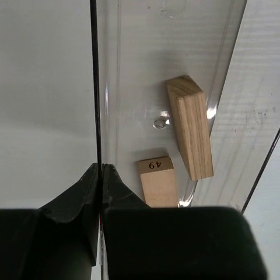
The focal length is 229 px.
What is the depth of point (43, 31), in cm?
13.1
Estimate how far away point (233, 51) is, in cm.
13.3
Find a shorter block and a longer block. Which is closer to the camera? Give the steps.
Shorter block: pixel (159, 182), depth ≈ 16.8 cm
Longer block: pixel (189, 128), depth ≈ 12.8 cm
Depths: 12.8 < 16.8
Answer: longer block
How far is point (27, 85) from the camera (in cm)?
14.9
